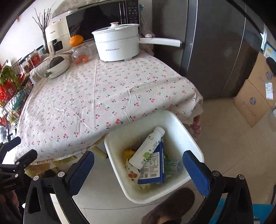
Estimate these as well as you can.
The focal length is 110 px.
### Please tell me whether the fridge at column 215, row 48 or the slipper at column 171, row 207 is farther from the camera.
the fridge

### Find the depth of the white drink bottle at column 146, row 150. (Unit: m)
approx. 0.34 m

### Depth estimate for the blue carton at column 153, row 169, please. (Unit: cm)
approx. 32 cm

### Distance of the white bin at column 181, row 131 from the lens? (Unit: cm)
approx. 30 cm

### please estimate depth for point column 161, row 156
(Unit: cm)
approx. 34 cm

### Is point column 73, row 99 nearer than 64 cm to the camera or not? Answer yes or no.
yes

